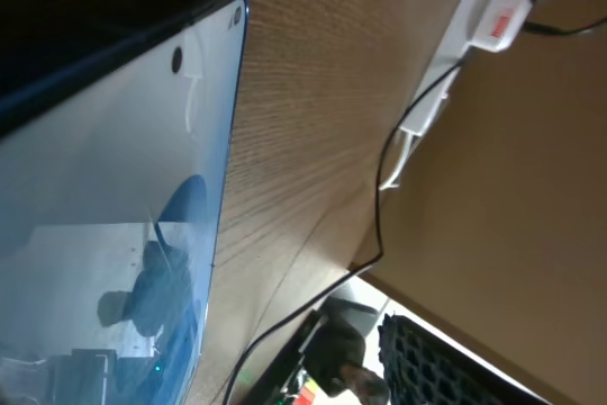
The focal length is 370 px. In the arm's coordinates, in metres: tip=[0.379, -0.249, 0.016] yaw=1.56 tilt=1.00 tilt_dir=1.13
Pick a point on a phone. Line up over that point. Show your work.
Phone: at (62, 129)
Where the gripper would land: (162, 270)
Error right in the picture ≈ -0.010 m
Error up in the picture ≈ 0.056 m
Picture right, in the arm's axes = (cos(yaw), sin(yaw)) = (cos(1.56), sin(1.56)) = (0.011, 1.000)
Picture up, in the arm's axes = (-sin(yaw), cos(yaw)) = (-1.000, 0.011)
Move = error right * picture right + error up * picture up = -0.010 * (0.011, 1.000) + 0.056 * (-1.000, 0.011) = (-0.056, -0.009) m
New position = tip + move = (0.379, -0.249) + (-0.056, -0.009) = (0.323, -0.258) m
Length of the move = sqrt((-0.056)^2 + (-0.009)^2) = 0.057 m
Lined up already (within 0.02 m)? 0.057 >= 0.02, so no
